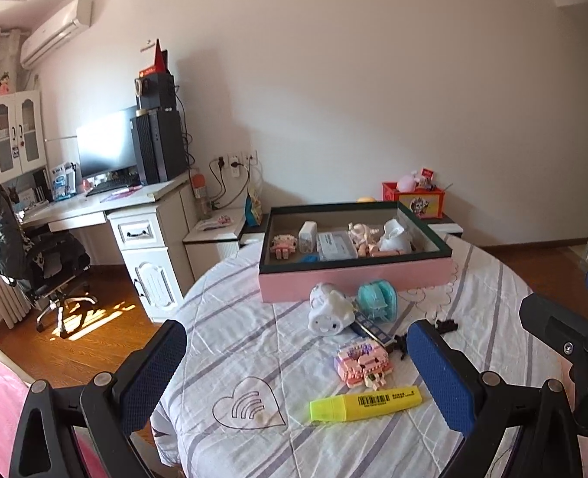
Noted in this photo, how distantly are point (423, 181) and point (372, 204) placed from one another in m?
1.113

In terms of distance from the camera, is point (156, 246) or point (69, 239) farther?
point (69, 239)

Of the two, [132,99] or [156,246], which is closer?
[156,246]

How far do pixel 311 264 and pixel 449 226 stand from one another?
4.072 ft

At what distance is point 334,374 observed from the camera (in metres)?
0.241

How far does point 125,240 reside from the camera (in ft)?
3.606

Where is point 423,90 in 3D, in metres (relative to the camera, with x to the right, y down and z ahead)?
(0.771, -0.894, 1.279)

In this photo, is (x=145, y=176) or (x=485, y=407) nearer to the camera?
(x=485, y=407)

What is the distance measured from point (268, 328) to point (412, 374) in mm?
175

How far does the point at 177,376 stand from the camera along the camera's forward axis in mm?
242

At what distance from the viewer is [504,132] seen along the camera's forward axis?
132.4 centimetres

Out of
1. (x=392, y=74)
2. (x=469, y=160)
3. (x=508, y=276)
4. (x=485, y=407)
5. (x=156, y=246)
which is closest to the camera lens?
(x=485, y=407)

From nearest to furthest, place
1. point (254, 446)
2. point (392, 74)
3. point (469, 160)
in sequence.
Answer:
point (254, 446) → point (392, 74) → point (469, 160)

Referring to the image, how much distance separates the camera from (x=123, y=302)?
149.1 cm

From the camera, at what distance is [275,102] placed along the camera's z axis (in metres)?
1.347

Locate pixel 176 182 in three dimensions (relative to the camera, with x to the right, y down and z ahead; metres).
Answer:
(-0.582, -0.281, 1.210)

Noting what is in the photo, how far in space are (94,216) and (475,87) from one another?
2.338m

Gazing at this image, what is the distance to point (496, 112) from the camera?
4.190 feet

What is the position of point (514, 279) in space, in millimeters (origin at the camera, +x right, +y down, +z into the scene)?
(367, 66, 327)

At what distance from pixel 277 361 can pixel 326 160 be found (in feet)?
4.459

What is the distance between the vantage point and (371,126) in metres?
1.389

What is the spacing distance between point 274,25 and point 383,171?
1.085 metres

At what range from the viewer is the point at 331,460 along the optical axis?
156 mm
